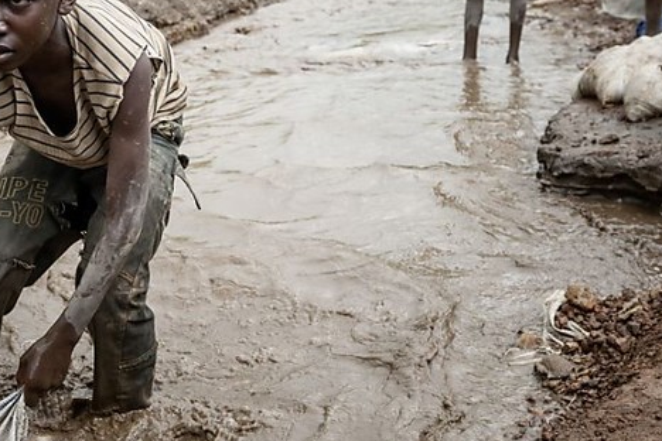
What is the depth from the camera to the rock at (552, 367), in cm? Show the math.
Edges: (535, 365), (573, 365)
Actual span across the view ≈ 10.8 cm
Span in the image = 573 - 535 = 38 px
Focal length ≈ 1030 px
Distance = focal length · actual span / span in the image = 1030 · 10.8 / 38 = 292.7 cm
